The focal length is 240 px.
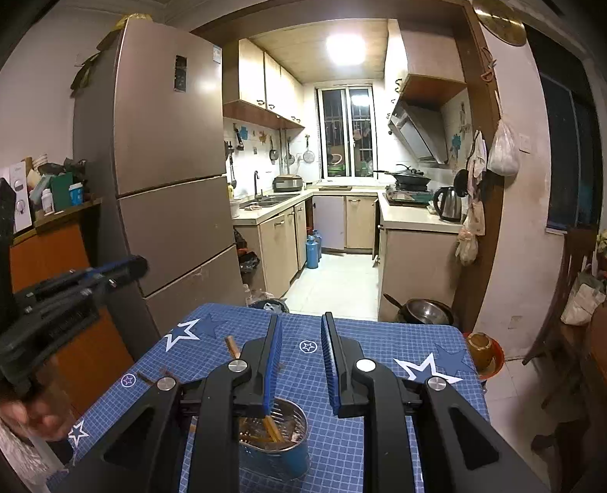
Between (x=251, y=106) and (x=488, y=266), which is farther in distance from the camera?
(x=251, y=106)

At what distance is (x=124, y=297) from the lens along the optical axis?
2.447ft

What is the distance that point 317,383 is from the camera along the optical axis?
1.350 feet

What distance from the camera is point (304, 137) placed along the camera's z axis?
3.060 metres

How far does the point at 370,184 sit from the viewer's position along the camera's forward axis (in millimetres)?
3122

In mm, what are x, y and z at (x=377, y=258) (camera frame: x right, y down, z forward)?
(891, 137, 2771)

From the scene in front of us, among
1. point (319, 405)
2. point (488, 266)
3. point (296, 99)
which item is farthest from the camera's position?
point (296, 99)

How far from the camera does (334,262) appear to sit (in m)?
2.830

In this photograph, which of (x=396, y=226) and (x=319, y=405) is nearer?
(x=319, y=405)

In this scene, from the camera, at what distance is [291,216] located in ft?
7.135

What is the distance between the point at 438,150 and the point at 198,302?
1950 millimetres

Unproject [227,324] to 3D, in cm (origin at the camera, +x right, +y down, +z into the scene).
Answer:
(-21.1, 21.7, 61.7)

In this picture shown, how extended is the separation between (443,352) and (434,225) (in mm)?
979

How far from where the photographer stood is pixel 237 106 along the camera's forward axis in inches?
64.48

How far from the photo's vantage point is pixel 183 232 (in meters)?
0.845

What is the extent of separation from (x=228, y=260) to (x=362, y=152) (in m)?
2.693

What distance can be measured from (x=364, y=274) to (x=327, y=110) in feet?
7.539

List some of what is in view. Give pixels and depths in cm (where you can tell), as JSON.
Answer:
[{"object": "small bowl", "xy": [481, 352], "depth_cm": 83.6}, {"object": "short dark stick", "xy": [146, 379], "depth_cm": 39.5}, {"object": "tall fridge", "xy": [166, 149], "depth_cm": 71.0}, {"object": "metal utensil holder", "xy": [274, 443]}]
